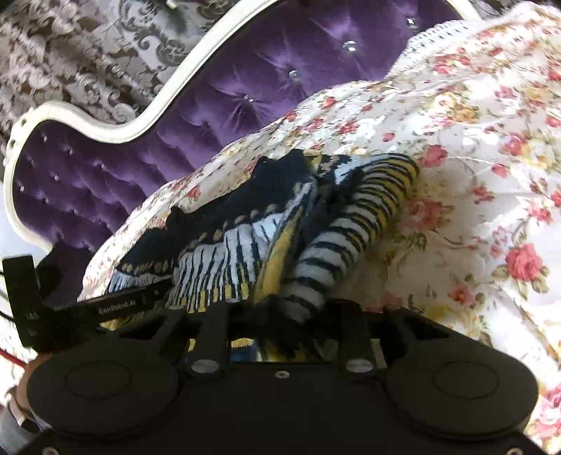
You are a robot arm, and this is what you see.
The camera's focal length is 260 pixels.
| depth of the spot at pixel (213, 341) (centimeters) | 6.7 |
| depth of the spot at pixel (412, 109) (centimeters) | 19.9 |
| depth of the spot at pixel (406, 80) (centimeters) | 24.2 |
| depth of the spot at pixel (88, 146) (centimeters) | 52.6 |
